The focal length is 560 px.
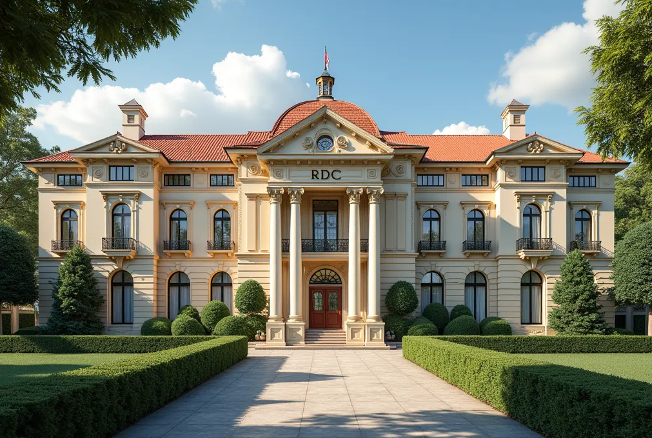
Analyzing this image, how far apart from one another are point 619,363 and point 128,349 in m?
20.3

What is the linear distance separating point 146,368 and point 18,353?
17701 mm

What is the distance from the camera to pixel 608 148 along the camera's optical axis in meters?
18.1

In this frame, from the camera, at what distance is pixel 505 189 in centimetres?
3165

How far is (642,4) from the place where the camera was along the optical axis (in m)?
14.6

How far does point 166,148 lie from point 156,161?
10.5 ft

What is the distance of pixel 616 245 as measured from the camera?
3079 cm

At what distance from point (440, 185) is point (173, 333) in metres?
16.9

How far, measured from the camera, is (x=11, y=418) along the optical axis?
6602 millimetres

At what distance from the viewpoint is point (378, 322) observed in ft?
93.9

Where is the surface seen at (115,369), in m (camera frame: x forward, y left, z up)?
(10.79, 4.03, -2.87)

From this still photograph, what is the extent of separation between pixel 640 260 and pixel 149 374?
2628 cm

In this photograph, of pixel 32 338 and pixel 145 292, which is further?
pixel 145 292

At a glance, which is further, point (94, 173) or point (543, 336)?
point (94, 173)

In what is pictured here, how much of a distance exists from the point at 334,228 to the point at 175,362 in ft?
62.3

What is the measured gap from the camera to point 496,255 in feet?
105

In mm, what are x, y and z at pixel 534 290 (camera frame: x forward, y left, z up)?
(31911, -11765, -4042)

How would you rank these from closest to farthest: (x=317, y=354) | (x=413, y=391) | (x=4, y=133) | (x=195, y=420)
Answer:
(x=195, y=420) < (x=413, y=391) < (x=317, y=354) < (x=4, y=133)

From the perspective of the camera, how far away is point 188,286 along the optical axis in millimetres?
32587

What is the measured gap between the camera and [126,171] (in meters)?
31.6

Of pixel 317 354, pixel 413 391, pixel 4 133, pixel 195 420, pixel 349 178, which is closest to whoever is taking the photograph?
pixel 195 420

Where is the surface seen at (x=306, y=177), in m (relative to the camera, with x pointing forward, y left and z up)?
(29.63, 1.01, 2.17)

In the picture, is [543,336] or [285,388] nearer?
[285,388]
